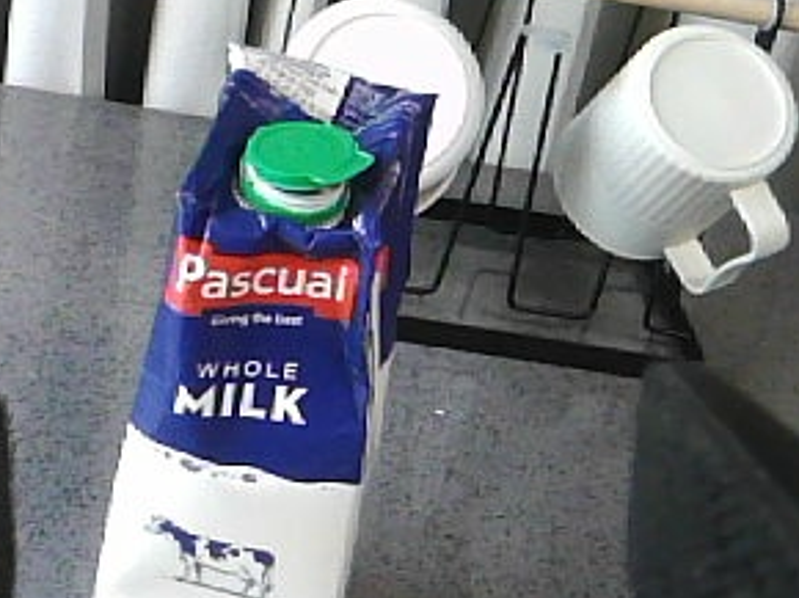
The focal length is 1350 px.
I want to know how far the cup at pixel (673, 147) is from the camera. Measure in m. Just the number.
0.572
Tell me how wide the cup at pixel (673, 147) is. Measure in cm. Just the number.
11.7
